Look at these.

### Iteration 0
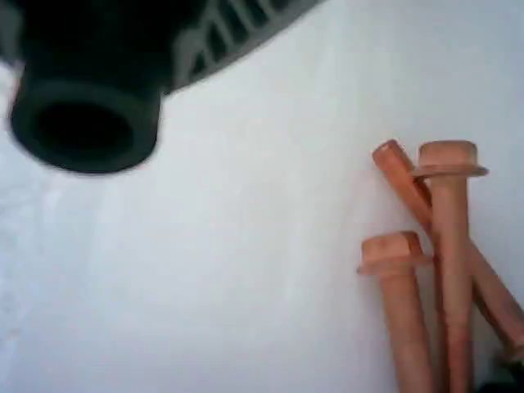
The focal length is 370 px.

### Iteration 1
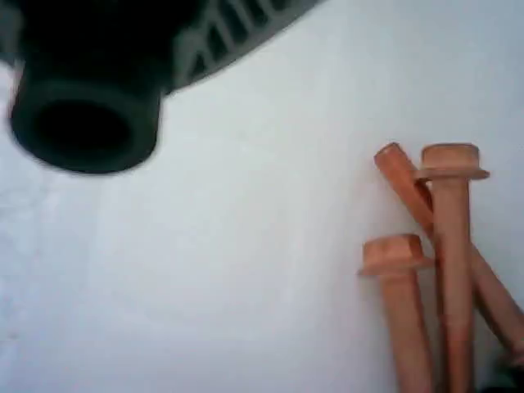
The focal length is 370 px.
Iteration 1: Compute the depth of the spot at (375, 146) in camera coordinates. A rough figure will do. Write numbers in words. nine inches

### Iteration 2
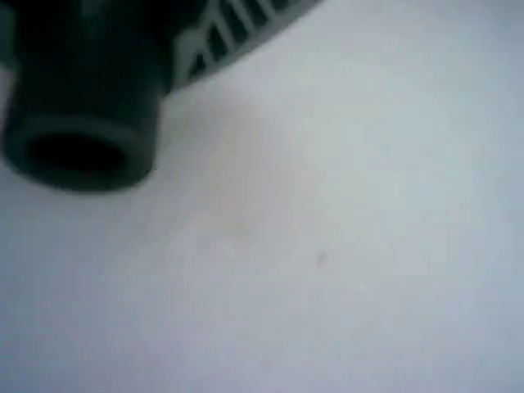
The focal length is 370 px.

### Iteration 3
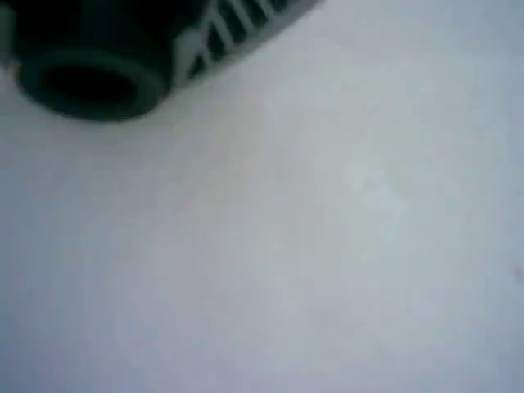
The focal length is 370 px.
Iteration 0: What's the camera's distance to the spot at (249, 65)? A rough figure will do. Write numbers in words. eight inches
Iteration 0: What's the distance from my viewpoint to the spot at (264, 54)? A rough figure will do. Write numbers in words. eight inches
